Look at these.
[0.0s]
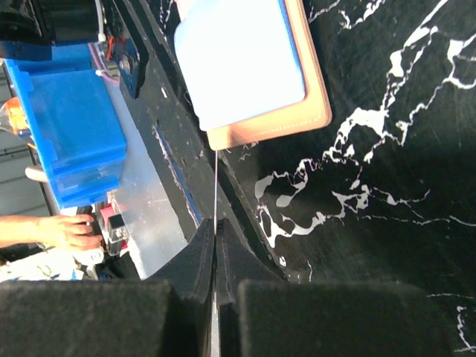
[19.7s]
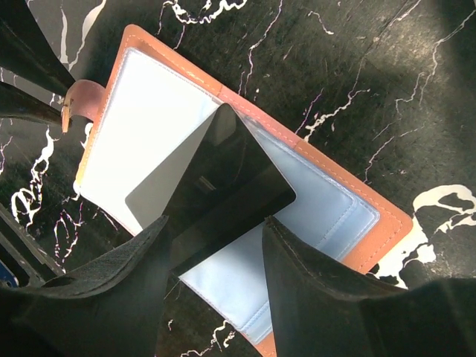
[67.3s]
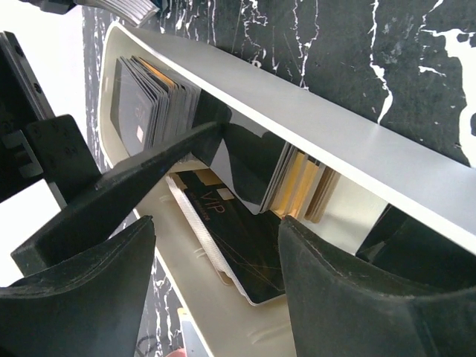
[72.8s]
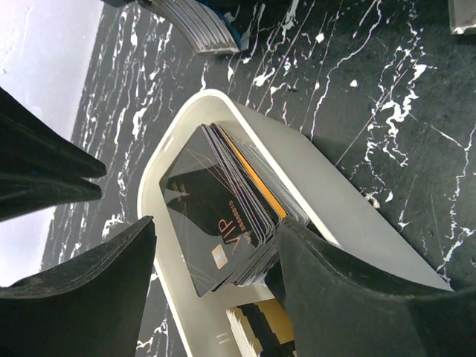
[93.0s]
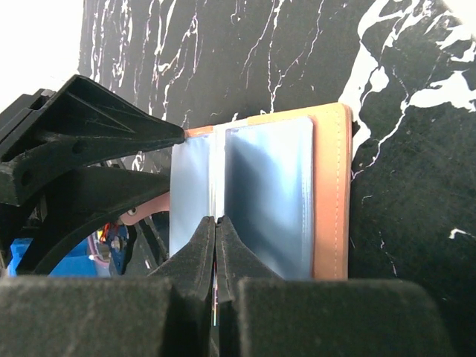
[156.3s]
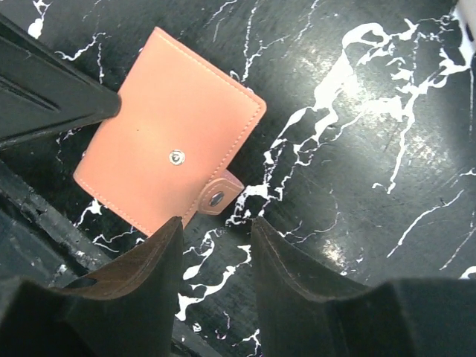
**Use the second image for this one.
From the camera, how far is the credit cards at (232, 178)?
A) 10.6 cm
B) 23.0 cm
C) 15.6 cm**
C

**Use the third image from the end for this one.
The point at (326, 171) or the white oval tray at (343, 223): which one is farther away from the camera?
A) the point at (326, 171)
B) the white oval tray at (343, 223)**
A

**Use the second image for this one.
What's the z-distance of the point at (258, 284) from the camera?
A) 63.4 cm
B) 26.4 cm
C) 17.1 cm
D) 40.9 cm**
C

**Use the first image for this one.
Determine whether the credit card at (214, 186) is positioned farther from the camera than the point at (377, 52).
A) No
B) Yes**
B

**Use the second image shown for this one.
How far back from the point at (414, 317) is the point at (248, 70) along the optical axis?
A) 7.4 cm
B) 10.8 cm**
B

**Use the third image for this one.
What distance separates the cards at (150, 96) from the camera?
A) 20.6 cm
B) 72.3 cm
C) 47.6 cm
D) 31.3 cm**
A

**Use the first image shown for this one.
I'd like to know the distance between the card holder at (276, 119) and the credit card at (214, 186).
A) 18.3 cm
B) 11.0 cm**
B

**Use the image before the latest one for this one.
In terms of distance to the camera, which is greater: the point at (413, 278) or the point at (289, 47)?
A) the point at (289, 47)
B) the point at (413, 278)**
A

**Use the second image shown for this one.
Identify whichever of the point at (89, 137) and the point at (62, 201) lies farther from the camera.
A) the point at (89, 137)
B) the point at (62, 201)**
B

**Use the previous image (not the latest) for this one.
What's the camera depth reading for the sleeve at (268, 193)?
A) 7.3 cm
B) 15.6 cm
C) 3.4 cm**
B

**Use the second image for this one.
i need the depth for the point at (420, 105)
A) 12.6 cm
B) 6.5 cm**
A

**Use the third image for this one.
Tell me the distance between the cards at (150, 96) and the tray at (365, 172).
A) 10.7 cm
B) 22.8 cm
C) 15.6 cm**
C

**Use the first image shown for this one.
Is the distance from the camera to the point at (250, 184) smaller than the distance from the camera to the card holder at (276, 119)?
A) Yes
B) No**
B

